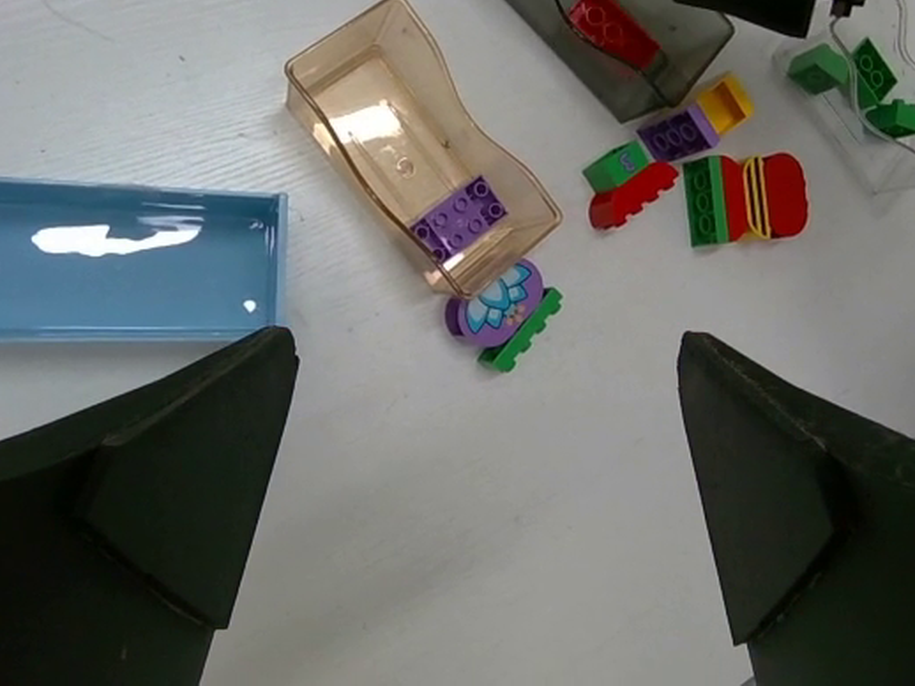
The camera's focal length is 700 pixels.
(1) Viewing this image upside down (turned, not mirrored), which side of the purple brick at (472, 209) is the green lego at (617, 165) on, right or left?
Solution: left
(2) Which side of the photo is the green lego at (617, 165) on, left or right?
Solution: right
